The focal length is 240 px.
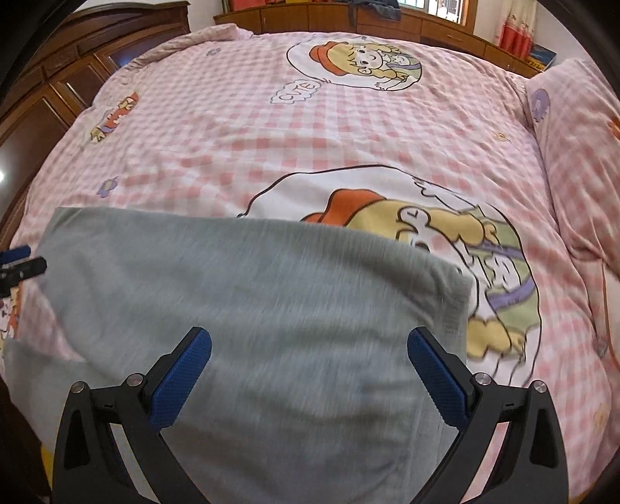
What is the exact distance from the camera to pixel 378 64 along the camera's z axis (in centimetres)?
41.7

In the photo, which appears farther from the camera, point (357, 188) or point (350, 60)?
point (350, 60)

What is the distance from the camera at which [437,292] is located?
0.16 m

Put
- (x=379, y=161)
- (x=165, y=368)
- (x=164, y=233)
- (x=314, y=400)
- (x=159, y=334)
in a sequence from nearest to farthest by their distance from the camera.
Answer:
(x=165, y=368) → (x=314, y=400) → (x=159, y=334) → (x=164, y=233) → (x=379, y=161)

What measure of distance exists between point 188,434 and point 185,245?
0.563 feet

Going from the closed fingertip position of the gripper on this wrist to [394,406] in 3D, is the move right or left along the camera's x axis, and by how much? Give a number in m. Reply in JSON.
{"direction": "right", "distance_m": 0.057}

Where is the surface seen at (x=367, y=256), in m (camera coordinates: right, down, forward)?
(0.045, -0.003, 0.187)

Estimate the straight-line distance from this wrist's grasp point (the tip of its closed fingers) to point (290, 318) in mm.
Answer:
48

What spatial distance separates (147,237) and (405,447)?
31.0 cm

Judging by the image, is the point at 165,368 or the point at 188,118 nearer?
the point at 165,368

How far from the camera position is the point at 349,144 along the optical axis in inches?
10.81

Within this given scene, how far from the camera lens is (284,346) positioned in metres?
0.16

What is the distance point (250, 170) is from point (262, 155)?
29 mm

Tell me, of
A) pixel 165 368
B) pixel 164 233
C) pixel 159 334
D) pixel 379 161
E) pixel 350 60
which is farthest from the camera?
pixel 350 60

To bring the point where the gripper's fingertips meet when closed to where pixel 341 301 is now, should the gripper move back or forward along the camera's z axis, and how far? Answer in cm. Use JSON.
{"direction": "forward", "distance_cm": 4.9}

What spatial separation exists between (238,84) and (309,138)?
32.1cm

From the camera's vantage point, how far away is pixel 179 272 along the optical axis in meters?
0.20

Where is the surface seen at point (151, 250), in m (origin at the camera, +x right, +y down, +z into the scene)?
(-0.167, -0.011, 0.211)

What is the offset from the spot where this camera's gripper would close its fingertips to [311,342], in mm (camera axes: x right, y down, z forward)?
(-1, 22, 35)

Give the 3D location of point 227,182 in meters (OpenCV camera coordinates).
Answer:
(-0.096, -0.089, 0.253)

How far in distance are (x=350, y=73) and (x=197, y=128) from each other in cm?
35.9

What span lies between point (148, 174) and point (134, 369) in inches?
10.50

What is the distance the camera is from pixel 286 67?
1.390ft

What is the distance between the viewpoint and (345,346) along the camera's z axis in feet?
0.53

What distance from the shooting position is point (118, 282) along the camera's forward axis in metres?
0.19

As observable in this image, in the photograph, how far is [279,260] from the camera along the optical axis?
200mm
